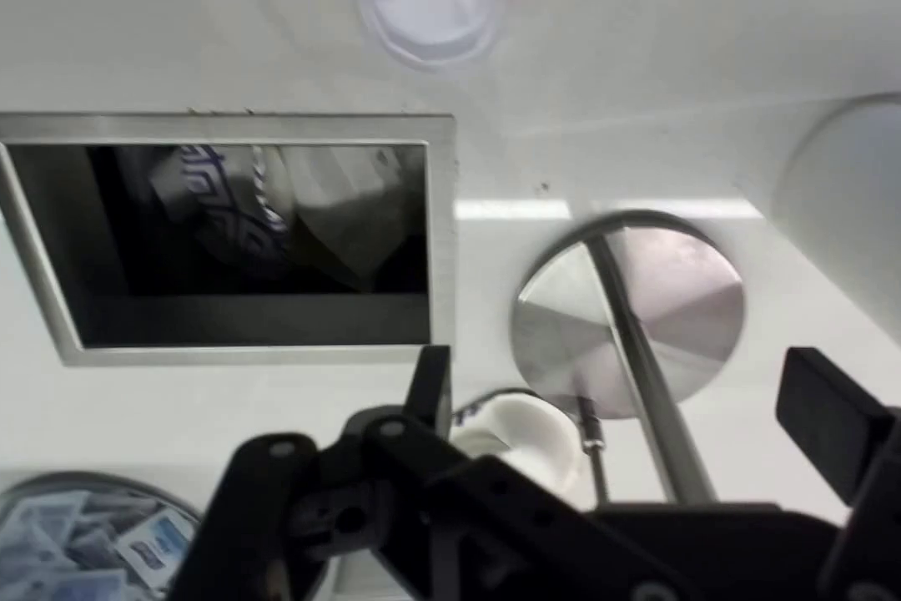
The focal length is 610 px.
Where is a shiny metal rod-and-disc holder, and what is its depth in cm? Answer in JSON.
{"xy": [626, 328], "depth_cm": 42.9}
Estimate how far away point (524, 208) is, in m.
0.40
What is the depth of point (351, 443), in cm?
11.6
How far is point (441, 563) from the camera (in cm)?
9.8
